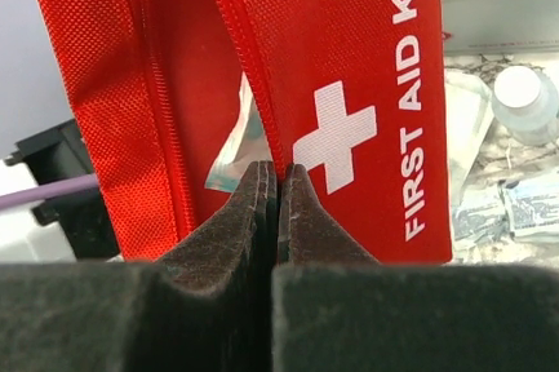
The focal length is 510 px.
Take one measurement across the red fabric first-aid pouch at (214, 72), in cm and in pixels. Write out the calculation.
Real span ~ 12.5 cm
Opposite edges: (68, 97), (440, 34)
Span in pixels = sqrt((440 - 68)**2 + (97 - 34)**2) = 377 px
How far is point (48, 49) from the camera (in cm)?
67.5
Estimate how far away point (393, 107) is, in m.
0.173
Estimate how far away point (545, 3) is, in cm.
34.8
